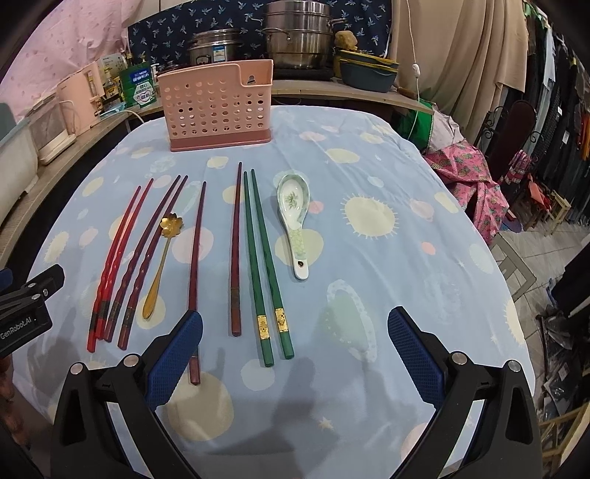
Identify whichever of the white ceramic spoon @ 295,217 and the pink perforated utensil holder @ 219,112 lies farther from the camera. The pink perforated utensil holder
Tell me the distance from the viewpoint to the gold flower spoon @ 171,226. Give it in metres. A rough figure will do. Approximately 0.22 m
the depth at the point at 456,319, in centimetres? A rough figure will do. Approximately 17 cm
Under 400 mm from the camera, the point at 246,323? Yes
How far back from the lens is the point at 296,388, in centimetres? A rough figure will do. Approximately 14 cm
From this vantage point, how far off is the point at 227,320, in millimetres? Approximately 169 mm
